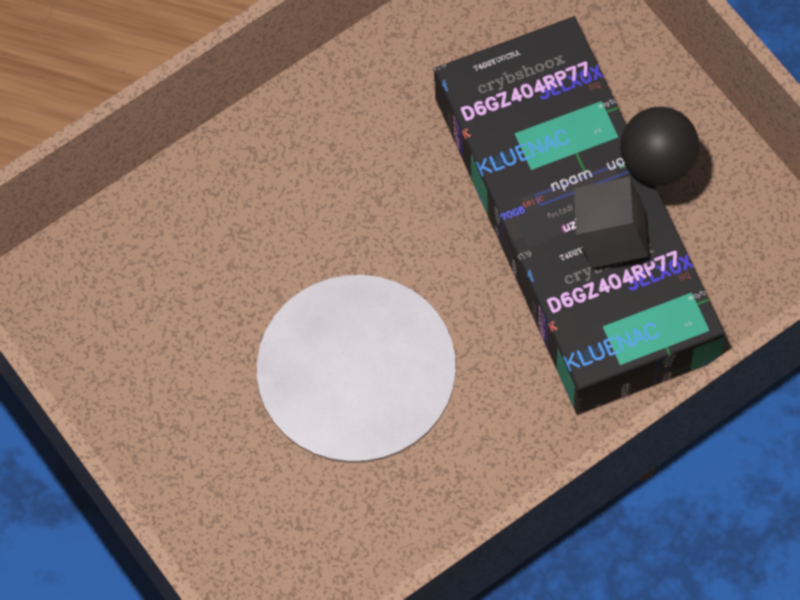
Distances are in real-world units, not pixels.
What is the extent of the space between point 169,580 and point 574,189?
0.923ft

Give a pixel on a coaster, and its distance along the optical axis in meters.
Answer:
(356, 369), 1.545 meters

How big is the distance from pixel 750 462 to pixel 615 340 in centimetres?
9.4

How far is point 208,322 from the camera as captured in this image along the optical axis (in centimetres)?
156.2

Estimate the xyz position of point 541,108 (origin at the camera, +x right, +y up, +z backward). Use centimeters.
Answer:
(7.2, 9.8, -156.0)

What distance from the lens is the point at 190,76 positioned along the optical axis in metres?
1.55

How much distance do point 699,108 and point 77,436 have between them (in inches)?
14.91

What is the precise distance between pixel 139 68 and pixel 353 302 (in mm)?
181

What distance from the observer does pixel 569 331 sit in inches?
59.55

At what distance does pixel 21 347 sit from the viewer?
61.41 inches

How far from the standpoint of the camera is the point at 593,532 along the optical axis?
1.51 metres

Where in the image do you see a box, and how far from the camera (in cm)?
(525,179), 154.5 cm

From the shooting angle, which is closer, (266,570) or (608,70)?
(266,570)

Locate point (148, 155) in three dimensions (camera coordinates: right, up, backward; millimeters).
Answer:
(-132, 76, -1594)

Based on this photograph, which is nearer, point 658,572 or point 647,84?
point 658,572

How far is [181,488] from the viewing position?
1.53m

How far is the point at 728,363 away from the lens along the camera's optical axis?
146.7 centimetres

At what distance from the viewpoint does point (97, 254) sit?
1578 millimetres
